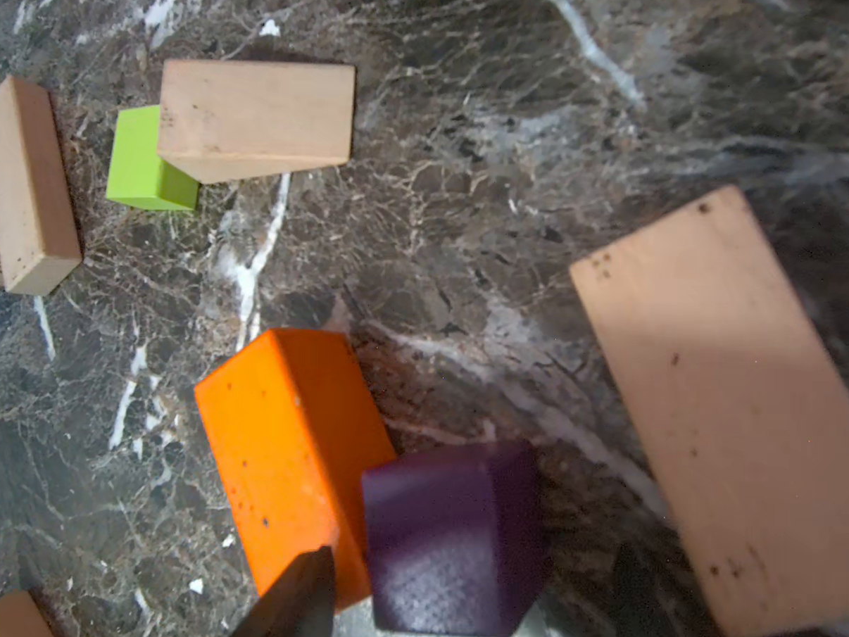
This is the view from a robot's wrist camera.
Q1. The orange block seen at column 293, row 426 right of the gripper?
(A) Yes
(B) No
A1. B

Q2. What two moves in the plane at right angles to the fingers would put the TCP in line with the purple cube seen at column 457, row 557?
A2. 0.1 in to the left, 0.5 in up

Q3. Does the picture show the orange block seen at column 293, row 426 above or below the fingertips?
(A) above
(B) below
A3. A

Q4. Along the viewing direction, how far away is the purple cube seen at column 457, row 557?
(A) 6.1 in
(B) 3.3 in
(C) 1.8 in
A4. B

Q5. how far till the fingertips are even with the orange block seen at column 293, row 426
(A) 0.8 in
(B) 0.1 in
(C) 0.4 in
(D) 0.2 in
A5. A

